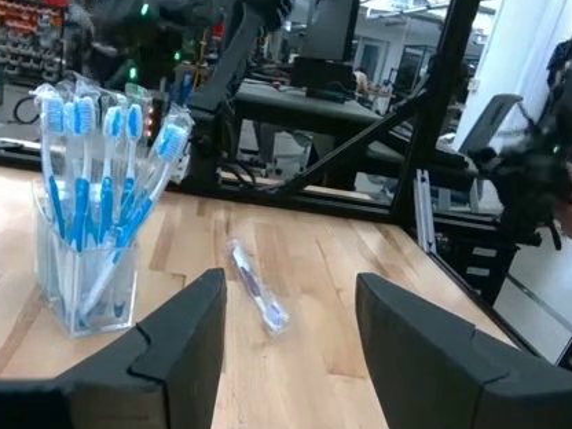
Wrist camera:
Input: Camera distance of the spot at pixel column 406, row 189 in inches? Digits only.
Output: 27.9
Input: What depth does the camera see the spot at pixel column 168, row 393 at in inches? Digits only.
Output: 2.3
Input: distance from the spot at pixel column 358, row 367 to the spot at pixel column 406, row 189 in inches? Digits only.
Output: 16.6
Input: Depth of the spot at pixel column 264, row 359 from the viewer in inches? Digits only.
Output: 12.8
Input: How far away from the viewer does the spot at pixel column 290, row 370 sit in inches? Digits only.
Output: 12.6
